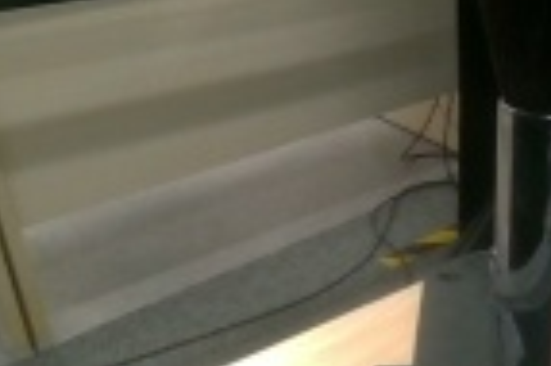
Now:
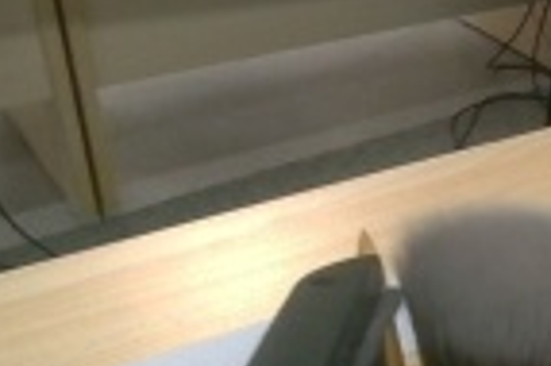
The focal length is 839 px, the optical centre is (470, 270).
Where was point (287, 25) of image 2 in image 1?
[202, 146]
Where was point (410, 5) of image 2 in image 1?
[319, 114]
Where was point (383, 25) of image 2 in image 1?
[295, 135]
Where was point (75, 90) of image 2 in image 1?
out of view
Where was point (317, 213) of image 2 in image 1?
out of view
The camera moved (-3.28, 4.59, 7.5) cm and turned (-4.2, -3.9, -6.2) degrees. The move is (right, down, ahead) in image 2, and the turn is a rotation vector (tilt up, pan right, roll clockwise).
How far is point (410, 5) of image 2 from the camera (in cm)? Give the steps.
Same point in image 1: (319, 114)
Lens distortion: small
Corrected for the turn = (319, 114) rotated by (4.2, 3.9, 6.2) degrees = (396, 39)
Parallax in y = 39 - 5 = 34 px
Pixels from centre = 39 - 270 = -231 px
Depth = (focal length * move down - pixels from centre * move ahead) / parallax = (839 * 4.59 - (-231) * 7.5) / 34 = (3851.01 - (-1732.5)) / 34 = 5583.51 / 34 = 164.2 cm
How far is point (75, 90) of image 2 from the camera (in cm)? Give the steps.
Same point in image 1: out of view, so can't triangulate
Depth: about 127.7 cm
